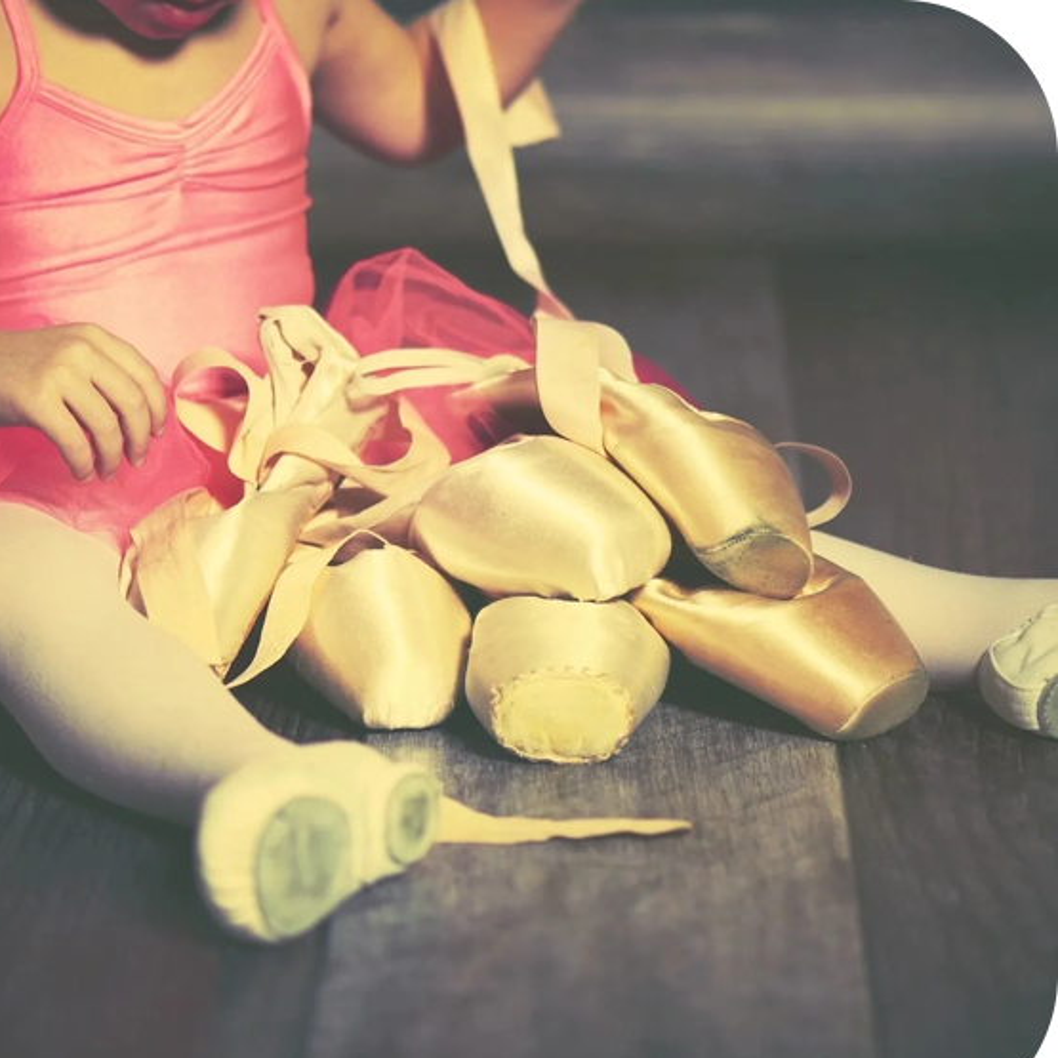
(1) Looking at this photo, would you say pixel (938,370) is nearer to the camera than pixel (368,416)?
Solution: No
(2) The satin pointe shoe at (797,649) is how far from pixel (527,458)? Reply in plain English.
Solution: As the crow flies, pixel (527,458) to the satin pointe shoe at (797,649) is 5.3 in.
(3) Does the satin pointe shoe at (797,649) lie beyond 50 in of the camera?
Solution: No
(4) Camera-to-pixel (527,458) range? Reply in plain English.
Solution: The range from the camera to pixel (527,458) is 41.2 in.
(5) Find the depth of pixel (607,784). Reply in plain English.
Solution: In this image, the depth of pixel (607,784) is roughly 39.9 in.
